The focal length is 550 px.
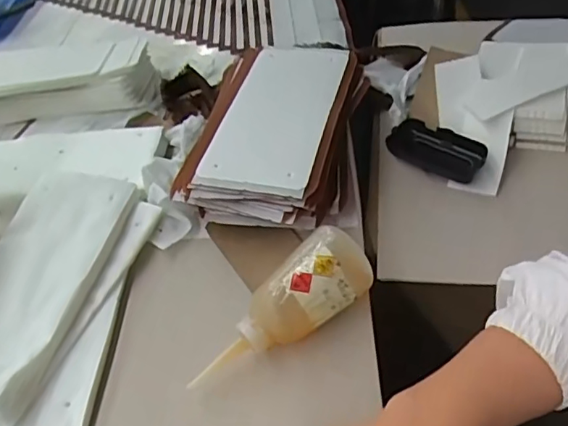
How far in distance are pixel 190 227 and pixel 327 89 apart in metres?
0.234

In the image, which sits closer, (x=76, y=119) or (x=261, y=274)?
(x=261, y=274)

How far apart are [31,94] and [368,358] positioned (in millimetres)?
545

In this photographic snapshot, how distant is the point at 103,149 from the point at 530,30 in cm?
72.4

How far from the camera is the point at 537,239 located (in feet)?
2.140

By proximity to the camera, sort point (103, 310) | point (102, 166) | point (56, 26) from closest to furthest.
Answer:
point (103, 310) → point (102, 166) → point (56, 26)

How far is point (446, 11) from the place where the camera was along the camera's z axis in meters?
1.951

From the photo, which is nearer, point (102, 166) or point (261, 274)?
point (261, 274)

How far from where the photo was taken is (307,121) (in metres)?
0.664

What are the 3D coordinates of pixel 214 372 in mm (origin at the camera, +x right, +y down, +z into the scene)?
(-55, 127, 438)

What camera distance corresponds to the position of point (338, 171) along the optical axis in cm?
56.5

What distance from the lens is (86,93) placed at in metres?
0.704

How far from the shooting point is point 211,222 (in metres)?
0.543

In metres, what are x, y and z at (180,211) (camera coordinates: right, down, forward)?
(-0.105, -0.001, 0.560)

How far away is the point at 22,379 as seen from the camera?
429 mm

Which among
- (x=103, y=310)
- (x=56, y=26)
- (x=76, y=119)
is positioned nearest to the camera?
(x=103, y=310)

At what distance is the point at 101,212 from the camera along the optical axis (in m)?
0.544

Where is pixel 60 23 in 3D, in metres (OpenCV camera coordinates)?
(-0.396, -0.335, 0.974)

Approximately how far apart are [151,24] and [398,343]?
2.179 ft

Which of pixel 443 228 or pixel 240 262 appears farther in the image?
pixel 443 228

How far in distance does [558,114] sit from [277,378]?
0.425 m

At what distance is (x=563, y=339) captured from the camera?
0.368 metres

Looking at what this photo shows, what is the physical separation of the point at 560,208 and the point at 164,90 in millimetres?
499
